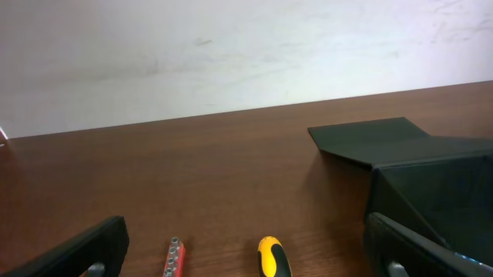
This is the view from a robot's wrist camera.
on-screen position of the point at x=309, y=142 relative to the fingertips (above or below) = above
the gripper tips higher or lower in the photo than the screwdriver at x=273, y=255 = higher
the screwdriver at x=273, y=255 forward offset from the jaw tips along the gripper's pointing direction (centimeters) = 10
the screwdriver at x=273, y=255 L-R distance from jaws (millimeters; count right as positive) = 25
